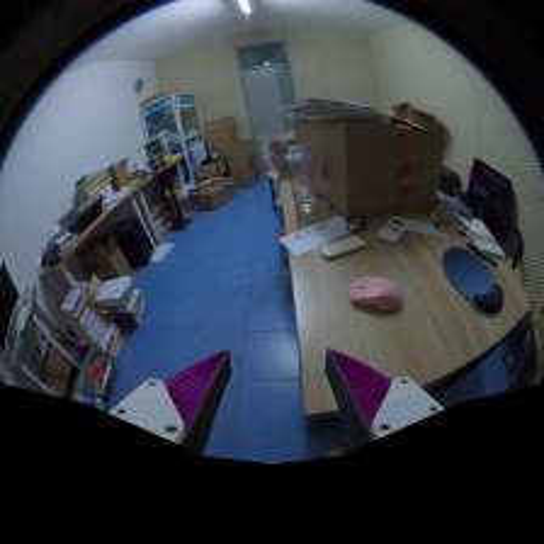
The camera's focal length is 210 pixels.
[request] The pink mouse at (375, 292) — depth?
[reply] About 364 mm.
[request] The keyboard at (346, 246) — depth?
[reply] About 504 mm.
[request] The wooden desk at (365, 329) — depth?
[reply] About 344 mm.
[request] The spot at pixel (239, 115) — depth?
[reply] About 2934 mm.
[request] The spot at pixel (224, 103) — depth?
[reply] About 2766 mm.
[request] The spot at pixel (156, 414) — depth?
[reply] About 70 mm.
